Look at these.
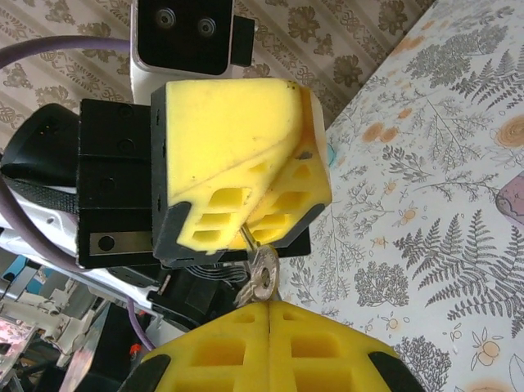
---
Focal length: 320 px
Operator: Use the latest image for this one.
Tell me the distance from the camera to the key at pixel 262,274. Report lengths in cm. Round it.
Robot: 9cm
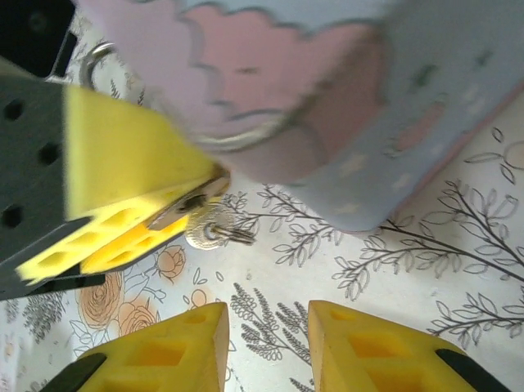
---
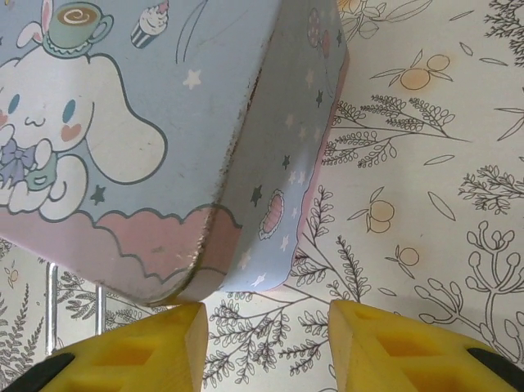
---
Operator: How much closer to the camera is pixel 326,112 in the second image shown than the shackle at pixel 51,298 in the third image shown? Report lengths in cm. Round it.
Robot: 15cm
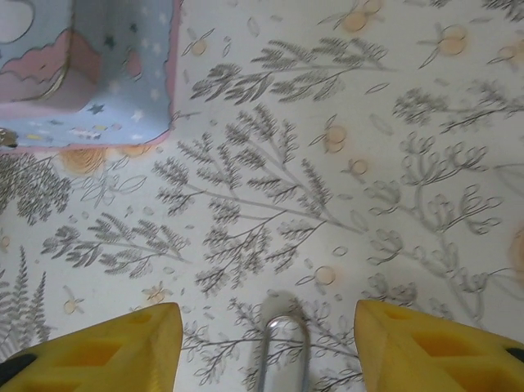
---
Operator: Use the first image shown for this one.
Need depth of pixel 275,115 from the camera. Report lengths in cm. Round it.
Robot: 7cm
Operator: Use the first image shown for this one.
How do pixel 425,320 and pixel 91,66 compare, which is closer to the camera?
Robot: pixel 425,320
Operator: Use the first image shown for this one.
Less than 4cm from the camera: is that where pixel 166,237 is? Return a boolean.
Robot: false
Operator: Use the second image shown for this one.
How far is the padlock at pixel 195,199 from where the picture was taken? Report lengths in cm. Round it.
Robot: 10cm
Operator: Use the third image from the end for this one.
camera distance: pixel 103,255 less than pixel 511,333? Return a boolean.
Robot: false
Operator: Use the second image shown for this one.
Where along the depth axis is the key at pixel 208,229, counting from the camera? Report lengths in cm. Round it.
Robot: 11cm
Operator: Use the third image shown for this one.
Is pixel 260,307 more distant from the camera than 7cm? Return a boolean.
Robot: true
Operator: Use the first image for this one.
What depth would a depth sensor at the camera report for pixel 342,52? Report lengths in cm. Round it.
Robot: 67cm
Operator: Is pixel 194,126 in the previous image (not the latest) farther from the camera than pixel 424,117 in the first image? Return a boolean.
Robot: false
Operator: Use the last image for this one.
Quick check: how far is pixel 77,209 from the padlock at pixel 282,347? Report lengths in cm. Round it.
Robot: 15cm
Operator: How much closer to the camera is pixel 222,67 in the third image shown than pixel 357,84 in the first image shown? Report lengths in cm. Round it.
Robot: 62cm
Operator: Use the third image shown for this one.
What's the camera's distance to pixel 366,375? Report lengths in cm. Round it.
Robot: 6cm
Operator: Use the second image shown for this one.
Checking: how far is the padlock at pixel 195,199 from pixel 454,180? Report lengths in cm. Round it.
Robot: 8cm
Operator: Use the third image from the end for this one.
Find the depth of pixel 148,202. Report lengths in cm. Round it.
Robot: 8cm
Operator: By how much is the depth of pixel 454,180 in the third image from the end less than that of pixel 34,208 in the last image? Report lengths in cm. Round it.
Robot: 11cm
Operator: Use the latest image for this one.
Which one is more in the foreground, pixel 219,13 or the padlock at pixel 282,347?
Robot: the padlock at pixel 282,347
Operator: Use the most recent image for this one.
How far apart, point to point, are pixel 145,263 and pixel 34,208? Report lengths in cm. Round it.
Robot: 10cm
